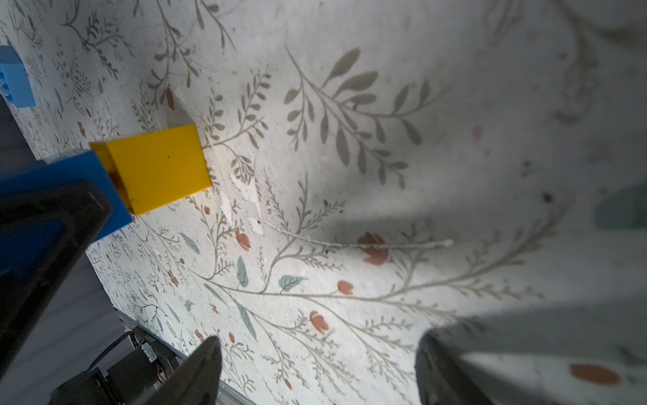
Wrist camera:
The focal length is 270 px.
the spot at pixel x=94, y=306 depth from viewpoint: 63.4 cm
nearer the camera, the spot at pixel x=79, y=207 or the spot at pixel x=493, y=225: The spot at pixel x=493, y=225
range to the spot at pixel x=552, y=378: 7.3 cm
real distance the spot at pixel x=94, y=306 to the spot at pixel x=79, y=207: 73.7 cm
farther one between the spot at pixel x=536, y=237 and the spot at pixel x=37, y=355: The spot at pixel x=37, y=355
